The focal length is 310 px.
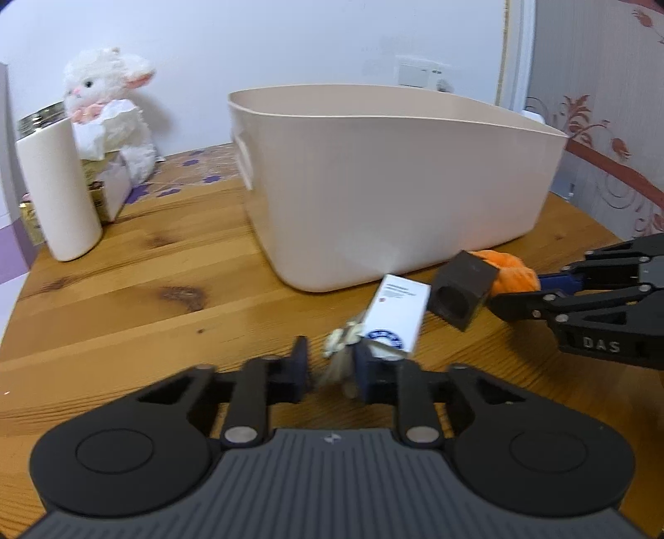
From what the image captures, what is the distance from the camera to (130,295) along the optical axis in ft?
0.646

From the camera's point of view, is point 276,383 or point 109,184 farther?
point 109,184

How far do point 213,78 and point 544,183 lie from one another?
1.677 feet

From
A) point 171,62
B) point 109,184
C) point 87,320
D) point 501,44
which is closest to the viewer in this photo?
point 87,320

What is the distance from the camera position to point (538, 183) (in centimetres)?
21.8

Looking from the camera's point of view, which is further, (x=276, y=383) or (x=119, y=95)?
(x=119, y=95)

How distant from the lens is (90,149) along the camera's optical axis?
257 mm

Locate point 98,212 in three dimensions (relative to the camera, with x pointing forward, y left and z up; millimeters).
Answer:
(267, 257, 65)

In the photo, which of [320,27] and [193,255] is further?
[320,27]

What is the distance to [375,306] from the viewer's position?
0.586 ft

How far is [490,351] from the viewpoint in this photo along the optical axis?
0.557 feet

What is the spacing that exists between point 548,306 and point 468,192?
0.086m

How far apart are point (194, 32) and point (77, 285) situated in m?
0.437

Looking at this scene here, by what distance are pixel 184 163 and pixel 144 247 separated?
242 mm

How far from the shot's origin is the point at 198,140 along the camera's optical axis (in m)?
0.485

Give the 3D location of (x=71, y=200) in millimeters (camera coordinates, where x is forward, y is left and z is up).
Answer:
(207, 243, 65)

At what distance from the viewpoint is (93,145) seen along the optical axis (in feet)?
0.848

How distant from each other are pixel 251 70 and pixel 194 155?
181 millimetres

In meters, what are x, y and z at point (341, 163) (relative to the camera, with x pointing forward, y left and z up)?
(0.133, -0.004, 0.048)

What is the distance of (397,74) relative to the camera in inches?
22.36

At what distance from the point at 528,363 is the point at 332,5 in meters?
0.626

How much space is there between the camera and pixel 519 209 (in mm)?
228

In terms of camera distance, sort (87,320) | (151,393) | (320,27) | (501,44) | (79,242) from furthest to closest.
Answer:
(501,44) > (320,27) > (79,242) > (87,320) > (151,393)
